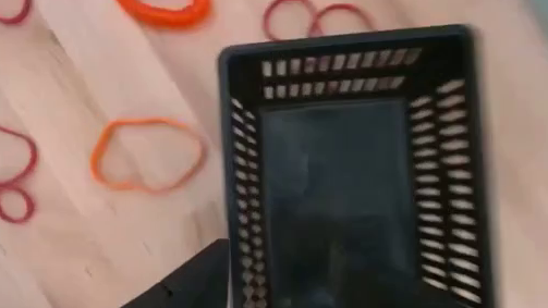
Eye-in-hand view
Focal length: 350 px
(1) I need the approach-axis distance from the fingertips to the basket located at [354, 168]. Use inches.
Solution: about 4.0 inches
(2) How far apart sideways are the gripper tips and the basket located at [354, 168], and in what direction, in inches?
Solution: right: 1.9 inches
